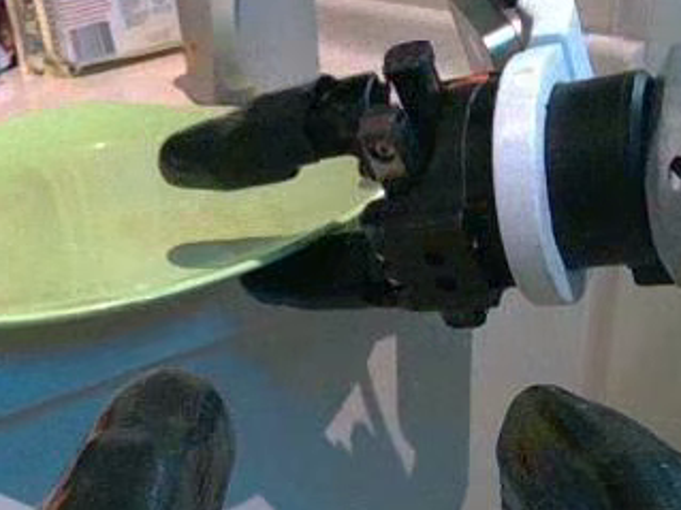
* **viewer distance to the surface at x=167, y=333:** 30.2 centimetres
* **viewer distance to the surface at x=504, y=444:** 10.5 centimetres
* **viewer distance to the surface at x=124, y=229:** 32.0 centimetres
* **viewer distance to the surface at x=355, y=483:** 40.2 centimetres
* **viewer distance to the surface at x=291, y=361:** 35.1 centimetres
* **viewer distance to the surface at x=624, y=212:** 20.5 centimetres
